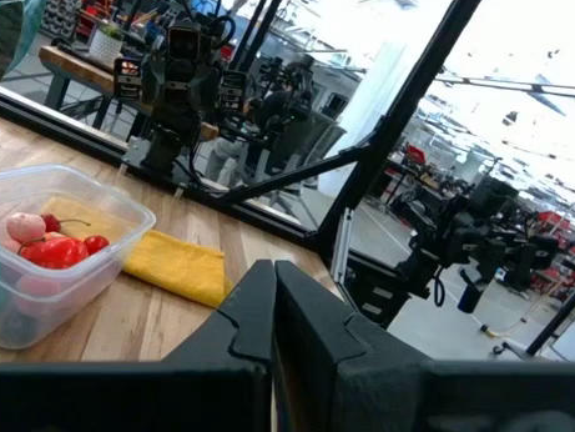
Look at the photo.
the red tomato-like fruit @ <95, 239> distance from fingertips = 326 millimeters
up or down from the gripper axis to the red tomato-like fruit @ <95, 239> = down
